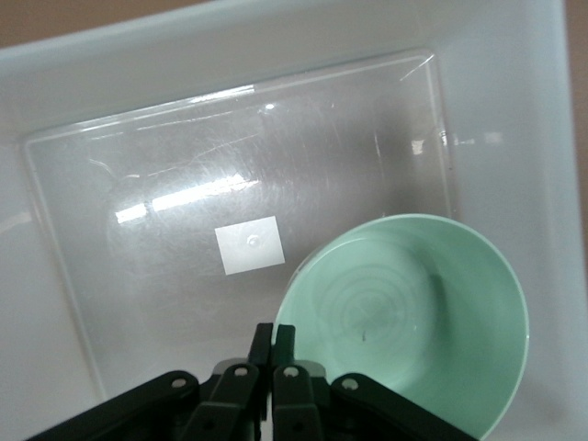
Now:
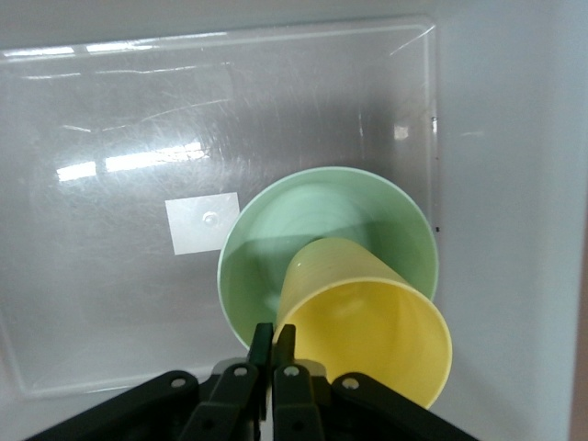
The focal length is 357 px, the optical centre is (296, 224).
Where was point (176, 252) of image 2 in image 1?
[227, 272]
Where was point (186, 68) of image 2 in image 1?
[224, 117]
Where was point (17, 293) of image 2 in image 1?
[99, 317]
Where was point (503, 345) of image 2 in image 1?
[531, 333]
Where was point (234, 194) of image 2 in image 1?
[273, 217]
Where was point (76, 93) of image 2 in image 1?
[139, 147]
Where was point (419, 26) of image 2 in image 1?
[420, 56]
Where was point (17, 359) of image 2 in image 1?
[102, 375]
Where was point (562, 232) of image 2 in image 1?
[563, 222]
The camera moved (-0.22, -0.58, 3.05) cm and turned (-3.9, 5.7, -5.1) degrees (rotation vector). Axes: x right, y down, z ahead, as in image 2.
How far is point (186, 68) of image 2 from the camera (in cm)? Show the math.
Match in image 1: (224, 117)
Lens distortion: small
Without the rotation = (224, 117) rotated by (3.9, -5.7, 5.1) degrees = (195, 79)
Shift in y = 79 - 68 = 11 px
Pixels from centre = 79 - 224 = -145 px
Depth = (focal length · move down - pixels from centre · move ahead) / shift = (357 · (-0.58) - (-145) · 3.05) / 11 = (-207.06 - (-442.25)) / 11 = 235.19 / 11 = 21.4 cm
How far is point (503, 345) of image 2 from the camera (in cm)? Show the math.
Match in image 1: (531, 333)
Lens distortion: small
Without the rotation = (531, 333) rotated by (3.9, -5.7, 5.1) degrees = (471, 319)
Shift in x = 471 - 503 = -32 px
Pixels from centre = 471 - 296 = 175 px
Depth = (focal length · move right - pixels from centre · move ahead) / shift = (357 · (-0.22) - 175 · 3.05) / (-32) = (-78.54 - 533.75) / (-32) = -612.29 / (-32) = 19.1 cm
